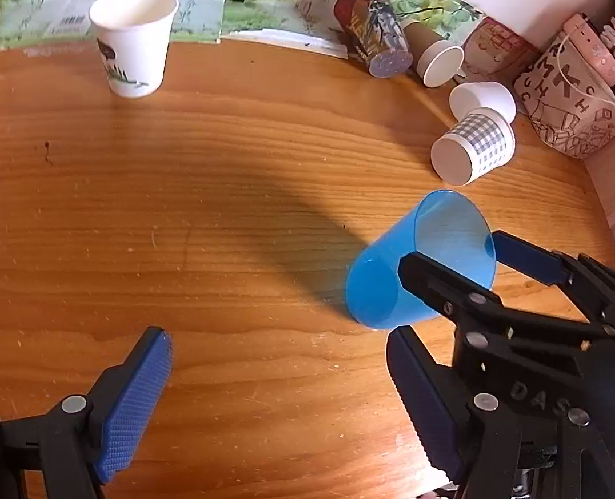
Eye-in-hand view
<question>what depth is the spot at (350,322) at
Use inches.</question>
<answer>10.0</answer>
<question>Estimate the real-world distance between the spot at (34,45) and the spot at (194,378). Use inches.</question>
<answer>15.1</answer>
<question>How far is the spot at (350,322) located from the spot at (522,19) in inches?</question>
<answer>21.9</answer>
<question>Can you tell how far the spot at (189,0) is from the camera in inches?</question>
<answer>13.3</answer>
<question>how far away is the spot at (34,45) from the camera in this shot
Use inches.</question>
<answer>9.8</answer>
